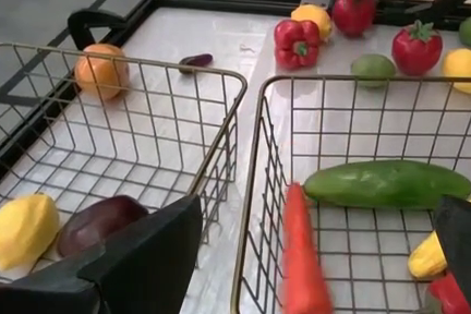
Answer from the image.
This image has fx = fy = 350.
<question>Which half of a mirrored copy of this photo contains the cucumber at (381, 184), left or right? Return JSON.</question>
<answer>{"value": "left"}</answer>
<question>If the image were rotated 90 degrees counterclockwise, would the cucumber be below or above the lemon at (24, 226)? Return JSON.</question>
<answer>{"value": "above"}</answer>
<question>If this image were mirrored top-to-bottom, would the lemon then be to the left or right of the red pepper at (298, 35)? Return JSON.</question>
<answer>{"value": "left"}</answer>
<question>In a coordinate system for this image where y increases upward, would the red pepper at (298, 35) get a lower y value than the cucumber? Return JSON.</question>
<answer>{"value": "no"}</answer>
